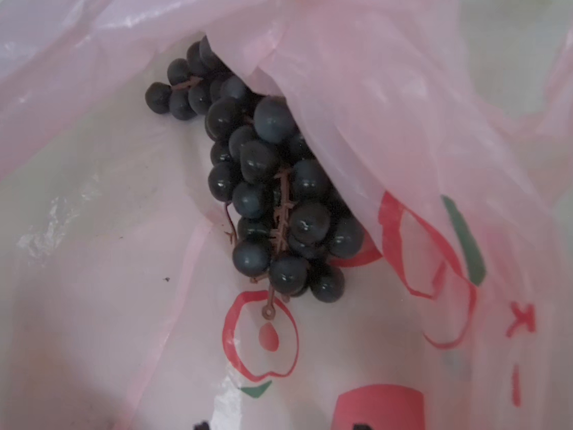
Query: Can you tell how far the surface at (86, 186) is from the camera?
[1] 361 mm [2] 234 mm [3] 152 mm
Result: 2
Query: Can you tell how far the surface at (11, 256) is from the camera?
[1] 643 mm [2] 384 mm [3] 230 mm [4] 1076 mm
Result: 3
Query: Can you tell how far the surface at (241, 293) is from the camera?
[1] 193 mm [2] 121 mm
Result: 1
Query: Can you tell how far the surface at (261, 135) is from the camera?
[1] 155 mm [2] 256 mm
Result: 1
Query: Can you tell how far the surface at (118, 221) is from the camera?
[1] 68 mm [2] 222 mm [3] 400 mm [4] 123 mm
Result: 2
